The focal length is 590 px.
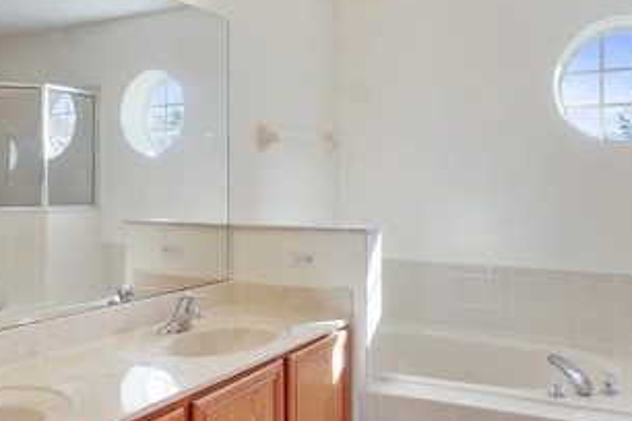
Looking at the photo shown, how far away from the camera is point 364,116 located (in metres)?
3.46

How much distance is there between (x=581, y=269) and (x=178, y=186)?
6.58 ft

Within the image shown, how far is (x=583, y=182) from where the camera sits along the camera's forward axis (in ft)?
9.53

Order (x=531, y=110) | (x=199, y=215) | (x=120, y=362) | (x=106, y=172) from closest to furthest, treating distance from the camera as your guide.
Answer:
(x=120, y=362)
(x=106, y=172)
(x=199, y=215)
(x=531, y=110)

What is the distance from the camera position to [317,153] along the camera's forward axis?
3.32 metres

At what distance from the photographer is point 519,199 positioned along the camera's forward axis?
3.05m

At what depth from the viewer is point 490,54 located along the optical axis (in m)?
3.09

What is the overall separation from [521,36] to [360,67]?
0.93 metres

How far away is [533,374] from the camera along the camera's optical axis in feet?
9.34

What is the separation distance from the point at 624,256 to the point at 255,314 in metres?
1.84

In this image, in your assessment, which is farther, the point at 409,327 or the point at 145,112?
the point at 409,327

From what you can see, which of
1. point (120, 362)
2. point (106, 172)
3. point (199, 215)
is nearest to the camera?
point (120, 362)

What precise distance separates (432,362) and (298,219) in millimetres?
1032

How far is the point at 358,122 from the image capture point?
137 inches

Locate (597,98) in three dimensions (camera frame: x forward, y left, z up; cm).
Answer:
(296, -145, 58)

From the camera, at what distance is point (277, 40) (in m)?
2.96

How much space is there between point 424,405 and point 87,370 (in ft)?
3.97

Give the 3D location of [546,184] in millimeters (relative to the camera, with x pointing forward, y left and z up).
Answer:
(2985, -1191, 137)

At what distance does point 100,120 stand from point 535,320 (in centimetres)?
229

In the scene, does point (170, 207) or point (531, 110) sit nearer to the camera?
point (170, 207)

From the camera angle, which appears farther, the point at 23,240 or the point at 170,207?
the point at 170,207

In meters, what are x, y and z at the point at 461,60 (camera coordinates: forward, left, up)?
(3.17, -0.80, 0.83)

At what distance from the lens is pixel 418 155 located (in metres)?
3.32
